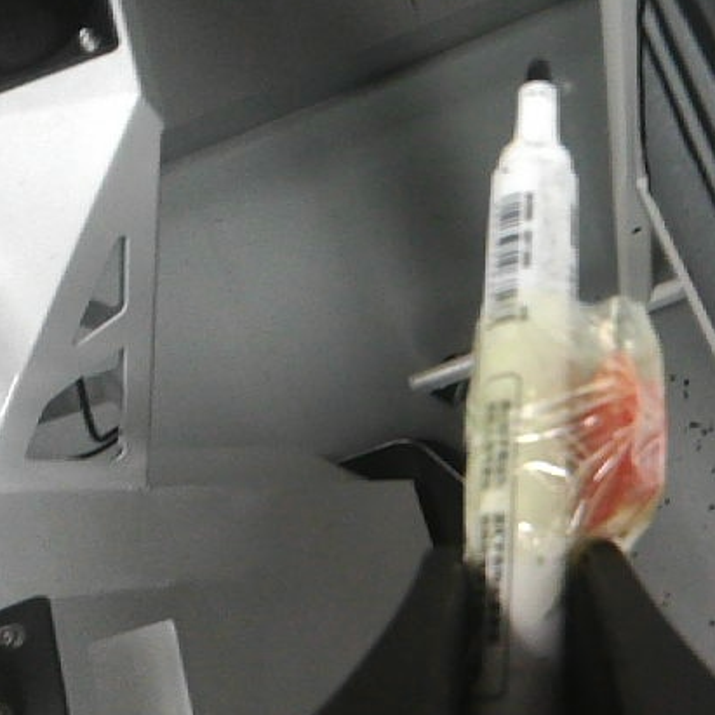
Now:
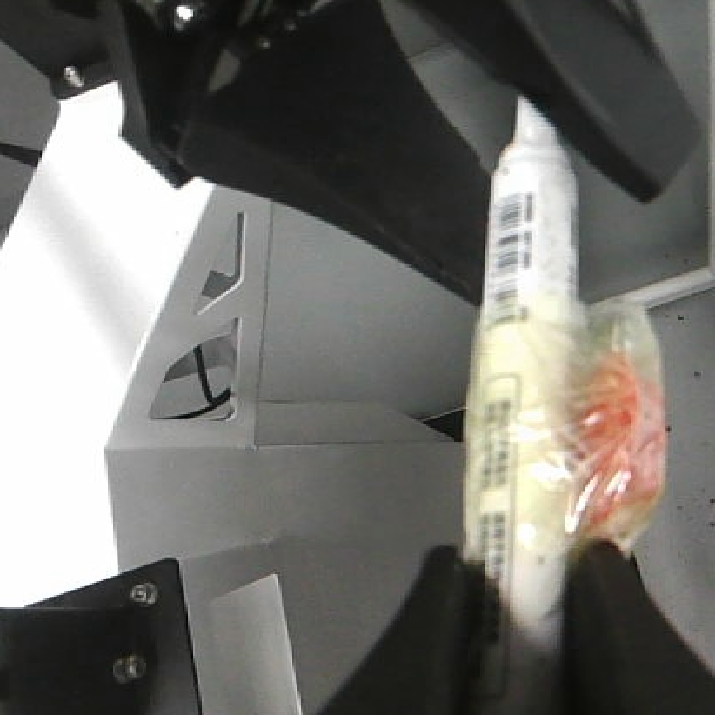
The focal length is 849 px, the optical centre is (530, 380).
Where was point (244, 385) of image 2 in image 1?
[132, 420]
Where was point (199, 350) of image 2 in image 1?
[81, 386]
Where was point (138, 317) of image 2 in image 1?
[10, 348]
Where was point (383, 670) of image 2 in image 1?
on the gripper
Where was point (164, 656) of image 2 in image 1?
[33, 704]
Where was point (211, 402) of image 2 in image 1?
[98, 442]
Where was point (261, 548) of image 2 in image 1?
[153, 593]
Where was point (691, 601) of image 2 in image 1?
hidden
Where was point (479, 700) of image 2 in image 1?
on the gripper
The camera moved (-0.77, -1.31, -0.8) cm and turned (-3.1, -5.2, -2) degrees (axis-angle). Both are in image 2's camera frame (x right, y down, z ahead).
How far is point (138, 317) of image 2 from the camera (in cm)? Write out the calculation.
Same point in image 1: (10, 348)
Lens distortion: small
Without the rotation = (10, 348) rotated by (3.1, 5.2, 2) degrees = (111, 289)
Shift in y = 289 − 317 = -28 px
Pixels from centre = 289 − 380 = -91 px
Depth = (focal length × move down − pixels from centre × move ahead) ÷ shift = (849 × (-1.31) − (-91) × (-0.8)) ÷ (-28) = (-1112.19 − 72.8) ÷ (-28) = -1184.99 ÷ (-28) = 42.3 cm
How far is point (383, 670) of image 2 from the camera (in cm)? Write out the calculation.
Same point in image 1: it moves with the camera, so can't triangulate
Depth by eye ≈ 8.2 cm
